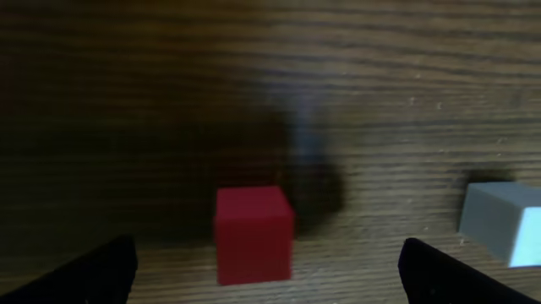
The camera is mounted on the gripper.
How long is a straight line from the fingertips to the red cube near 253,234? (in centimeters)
1.3
